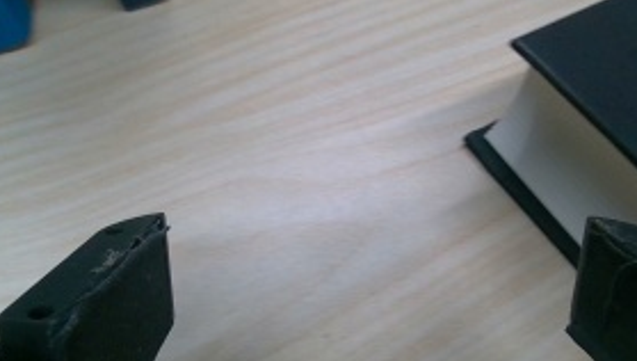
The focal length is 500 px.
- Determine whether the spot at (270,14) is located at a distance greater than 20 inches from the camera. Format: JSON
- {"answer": false}
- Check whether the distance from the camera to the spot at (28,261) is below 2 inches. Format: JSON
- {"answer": false}
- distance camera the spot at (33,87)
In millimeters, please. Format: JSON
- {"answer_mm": 154}
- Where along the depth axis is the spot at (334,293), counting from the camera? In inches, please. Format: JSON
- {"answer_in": 4.8}
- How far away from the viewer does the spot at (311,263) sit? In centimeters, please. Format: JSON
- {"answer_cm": 12.6}
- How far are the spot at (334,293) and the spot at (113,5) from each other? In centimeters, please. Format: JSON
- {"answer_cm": 12.6}
